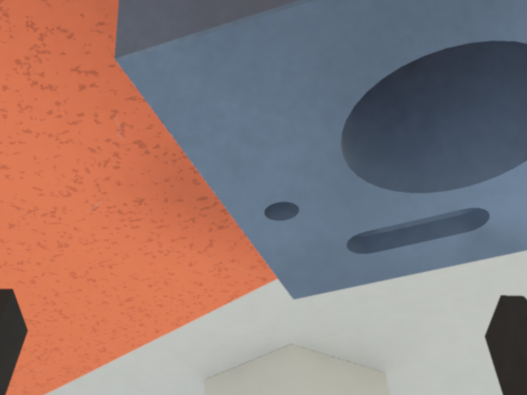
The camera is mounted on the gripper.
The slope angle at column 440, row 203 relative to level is 0°.
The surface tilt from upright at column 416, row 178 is 0°.
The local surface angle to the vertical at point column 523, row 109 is 0°.
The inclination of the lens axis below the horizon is 34°.
